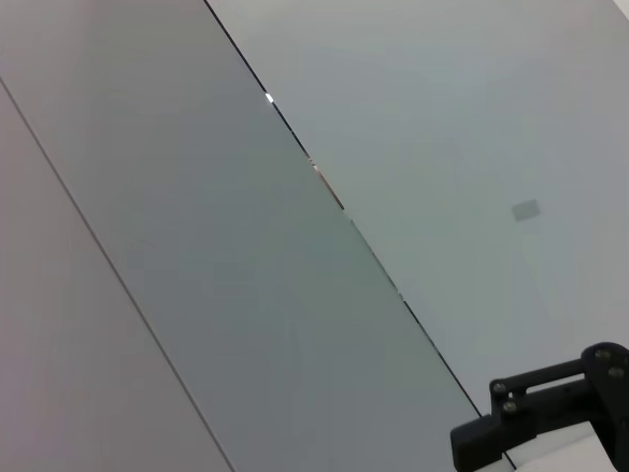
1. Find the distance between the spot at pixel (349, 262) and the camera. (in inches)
32.5 in.
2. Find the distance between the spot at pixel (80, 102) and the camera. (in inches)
24.6 in.
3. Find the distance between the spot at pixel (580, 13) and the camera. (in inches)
29.2 in.
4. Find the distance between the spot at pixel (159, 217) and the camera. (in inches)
24.6 in.
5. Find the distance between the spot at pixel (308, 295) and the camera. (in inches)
28.6 in.
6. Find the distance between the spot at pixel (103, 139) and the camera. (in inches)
24.6 in.
